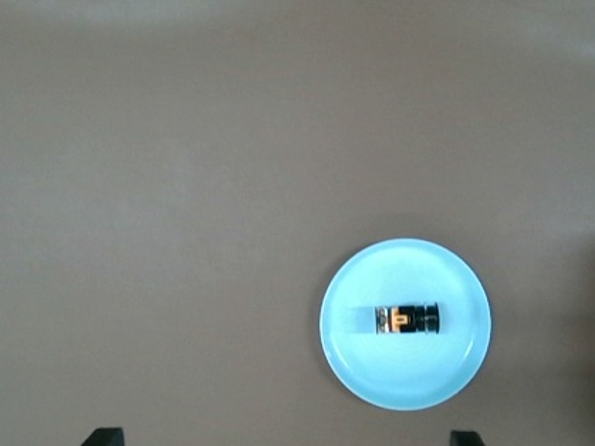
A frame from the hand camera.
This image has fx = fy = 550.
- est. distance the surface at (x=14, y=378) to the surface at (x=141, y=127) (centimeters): 31.5
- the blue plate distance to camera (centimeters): 59.9
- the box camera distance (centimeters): No box visible.
